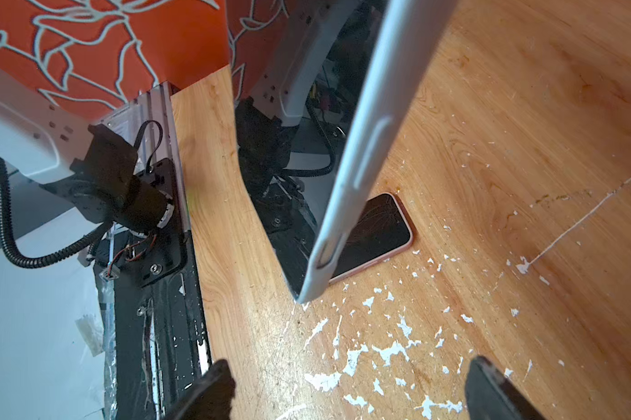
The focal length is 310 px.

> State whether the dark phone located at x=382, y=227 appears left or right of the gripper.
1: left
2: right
2
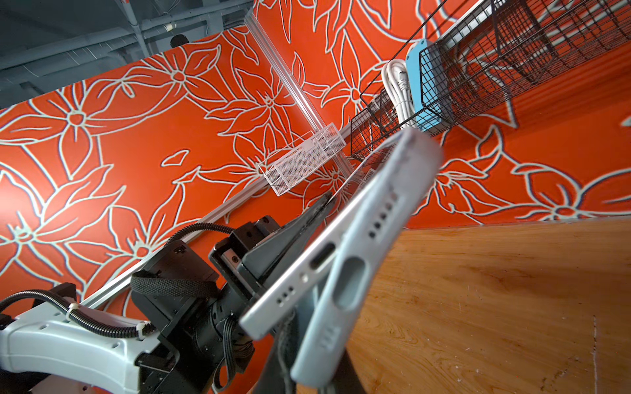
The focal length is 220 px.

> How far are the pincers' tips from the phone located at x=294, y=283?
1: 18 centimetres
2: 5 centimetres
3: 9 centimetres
2
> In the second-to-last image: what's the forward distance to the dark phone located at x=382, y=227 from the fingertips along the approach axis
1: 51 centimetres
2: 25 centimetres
2
